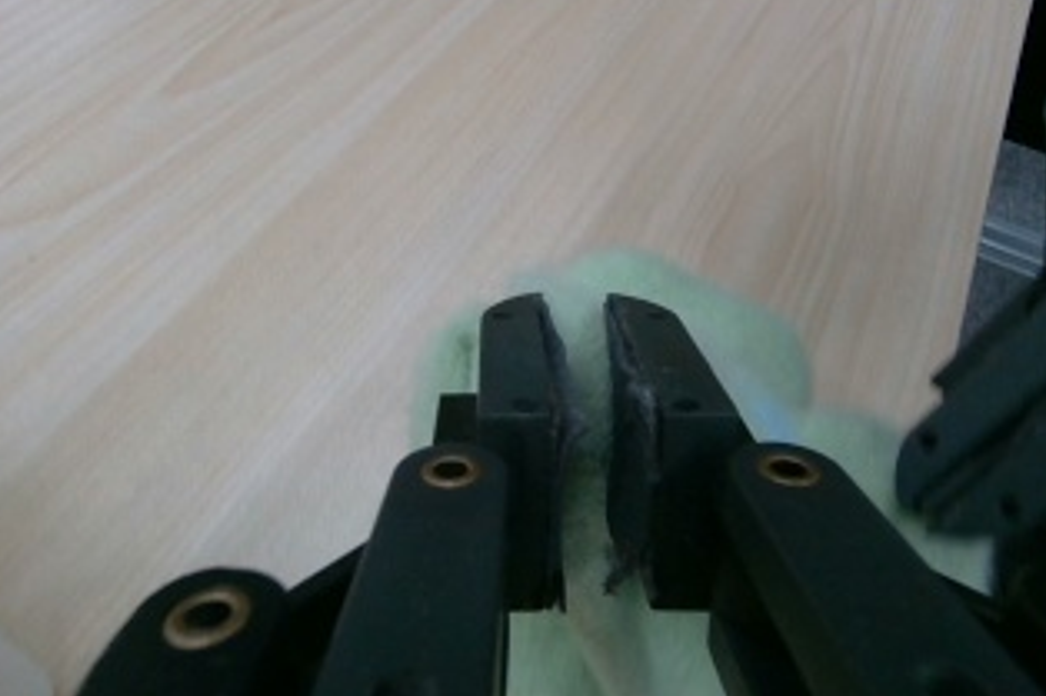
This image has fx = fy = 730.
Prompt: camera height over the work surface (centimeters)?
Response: 16.6 cm.

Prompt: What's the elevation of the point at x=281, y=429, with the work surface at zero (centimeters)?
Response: 0.0 cm.

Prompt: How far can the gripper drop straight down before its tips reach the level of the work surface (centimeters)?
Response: 6.9 cm.

